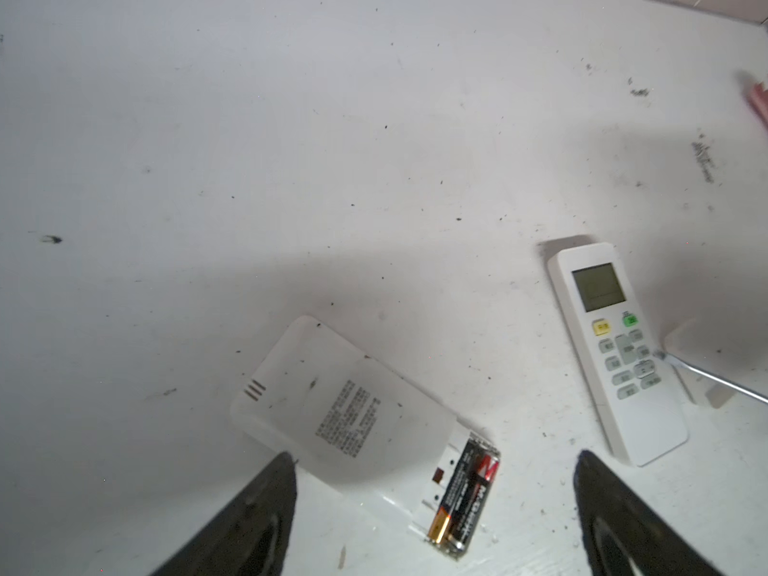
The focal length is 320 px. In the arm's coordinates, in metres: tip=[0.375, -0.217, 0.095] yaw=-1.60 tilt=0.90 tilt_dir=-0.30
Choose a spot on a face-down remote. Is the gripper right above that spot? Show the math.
Face-down remote: at (354, 414)
Spot straight below the gripper: (386, 451)
Error right in the image ≈ -0.015 m
Error up in the image ≈ 0.015 m
Image right, in the arm's axes = (cos(yaw), sin(yaw)) = (cos(-1.60), sin(-1.60)) = (-0.029, -1.000)
Image up, in the arm's axes = (-sin(yaw), cos(yaw)) = (1.000, -0.029)
Move = error right × image right + error up × image up = -0.015 × (-0.029, -1.000) + 0.015 × (1.000, -0.029) = (0.015, 0.015) m
Target = tip + move = (0.375, -0.217) + (0.015, 0.015) = (0.390, -0.202) m
Length of the move = √(0.015² + 0.015²) = 0.021 m
Lined up (within 0.02 m)? 0.021 ≥ 0.02, so no
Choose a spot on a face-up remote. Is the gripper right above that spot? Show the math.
Face-up remote: at (618, 349)
Spot straight below the gripper: (386, 451)
Error right in the image ≈ 0.146 m
Error up in the image ≈ 0.051 m
Image right, in the arm's axes = (cos(yaw), sin(yaw)) = (cos(-1.60), sin(-1.60)) = (-0.029, -1.000)
Image up, in the arm's axes = (-sin(yaw), cos(yaw)) = (1.000, -0.029)
Move = error right × image right + error up × image up = 0.146 × (-0.029, -1.000) + 0.051 × (1.000, -0.029) = (0.047, -0.147) m
Target = tip + move = (0.375, -0.217) + (0.047, -0.147) = (0.422, -0.364) m
Length of the move = √(0.047² + (-0.147)²) = 0.154 m
Lined up (within 0.02 m)? 0.154 ≥ 0.02, so no
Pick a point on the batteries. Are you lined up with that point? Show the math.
Batteries: at (464, 498)
Spot straight below the gripper: (386, 451)
Error right in the image ≈ 0.041 m
Error up in the image ≈ -0.021 m
Image right, in the arm's axes = (cos(yaw), sin(yaw)) = (cos(-1.60), sin(-1.60)) = (-0.029, -1.000)
Image up, in the arm's axes = (-sin(yaw), cos(yaw)) = (1.000, -0.029)
Move = error right × image right + error up × image up = 0.041 × (-0.029, -1.000) + (-0.021) × (1.000, -0.029) = (-0.022, -0.040) m
Target = tip + move = (0.375, -0.217) + (-0.022, -0.040) = (0.353, -0.257) m
Length of the move = √((-0.022)² + (-0.040)²) = 0.046 m
Lined up (within 0.02 m)? 0.046 ≥ 0.02, so no
